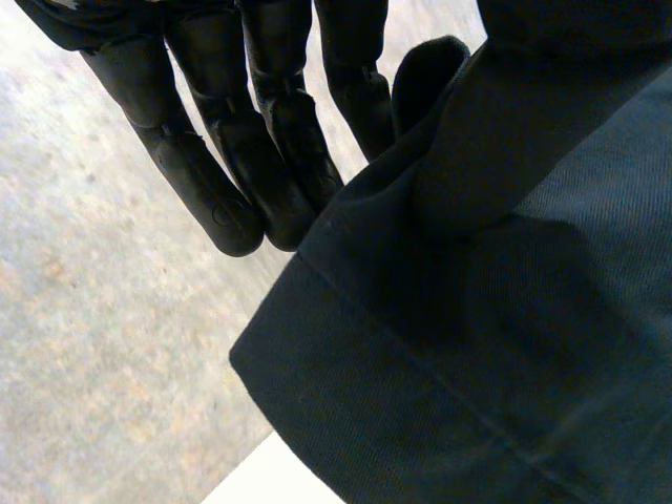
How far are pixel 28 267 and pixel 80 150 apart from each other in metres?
0.181

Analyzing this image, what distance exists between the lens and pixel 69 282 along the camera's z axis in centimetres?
58.4

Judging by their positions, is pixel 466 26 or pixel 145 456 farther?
pixel 466 26

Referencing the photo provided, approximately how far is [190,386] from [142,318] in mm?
128

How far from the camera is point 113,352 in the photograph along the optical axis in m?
0.599

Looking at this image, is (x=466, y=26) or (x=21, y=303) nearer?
(x=21, y=303)

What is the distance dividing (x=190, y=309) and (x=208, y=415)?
168mm

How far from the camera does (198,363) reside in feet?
2.106

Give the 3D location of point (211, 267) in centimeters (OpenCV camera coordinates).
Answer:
(-20.1, 1.9, 66.0)

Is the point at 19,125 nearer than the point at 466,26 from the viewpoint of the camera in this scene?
Yes

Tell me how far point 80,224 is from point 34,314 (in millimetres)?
138

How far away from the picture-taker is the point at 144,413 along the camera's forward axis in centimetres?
60.8

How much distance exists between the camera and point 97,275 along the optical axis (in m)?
0.597

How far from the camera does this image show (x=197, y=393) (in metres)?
0.638

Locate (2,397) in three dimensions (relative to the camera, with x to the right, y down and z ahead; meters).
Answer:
(-0.447, 0.190, 0.546)

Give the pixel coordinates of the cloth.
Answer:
(504, 348)

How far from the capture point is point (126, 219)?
2.027ft

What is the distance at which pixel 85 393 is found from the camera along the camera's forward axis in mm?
582
